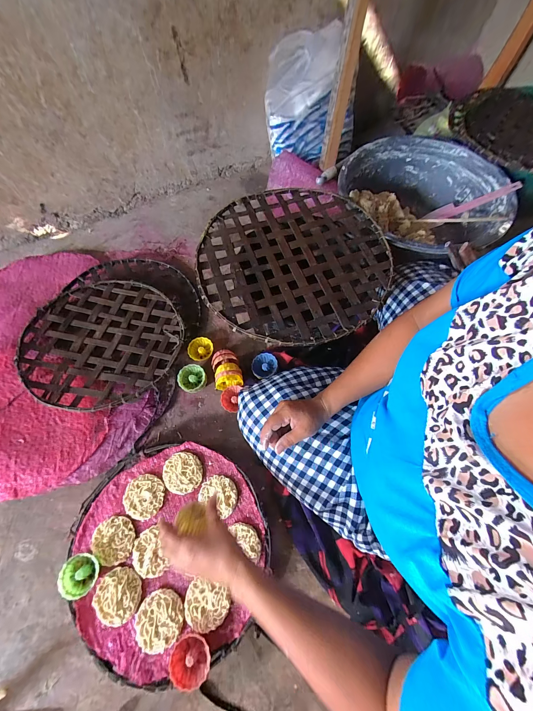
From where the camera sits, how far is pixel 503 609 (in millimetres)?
141

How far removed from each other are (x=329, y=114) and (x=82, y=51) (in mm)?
592

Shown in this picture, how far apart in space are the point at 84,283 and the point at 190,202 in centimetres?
44.5

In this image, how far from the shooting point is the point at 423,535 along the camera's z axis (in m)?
0.201

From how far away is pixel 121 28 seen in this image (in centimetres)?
56.9

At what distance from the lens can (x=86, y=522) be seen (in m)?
0.487

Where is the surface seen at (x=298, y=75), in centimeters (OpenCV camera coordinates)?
(8.2, -71.7, 67.4)

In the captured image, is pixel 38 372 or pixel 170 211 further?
pixel 170 211

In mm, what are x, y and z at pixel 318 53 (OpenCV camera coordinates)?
(128, -739, 644)

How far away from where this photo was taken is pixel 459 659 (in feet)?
0.532

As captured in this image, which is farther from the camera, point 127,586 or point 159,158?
point 159,158

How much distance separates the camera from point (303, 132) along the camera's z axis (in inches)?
31.31

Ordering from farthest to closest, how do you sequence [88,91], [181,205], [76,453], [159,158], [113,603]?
[181,205], [159,158], [88,91], [76,453], [113,603]

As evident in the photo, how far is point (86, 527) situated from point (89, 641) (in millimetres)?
164

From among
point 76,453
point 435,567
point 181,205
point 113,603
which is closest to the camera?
point 435,567

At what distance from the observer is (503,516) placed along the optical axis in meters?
0.164

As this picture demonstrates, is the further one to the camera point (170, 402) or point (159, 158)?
point (159, 158)

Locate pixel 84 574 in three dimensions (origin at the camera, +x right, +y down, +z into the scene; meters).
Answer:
(-0.321, 0.386, 0.451)

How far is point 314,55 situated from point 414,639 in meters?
1.240

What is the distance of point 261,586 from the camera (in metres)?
0.322

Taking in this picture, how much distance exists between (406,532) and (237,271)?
457mm

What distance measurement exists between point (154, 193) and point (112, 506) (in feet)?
3.007

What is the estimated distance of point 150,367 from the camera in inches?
24.00
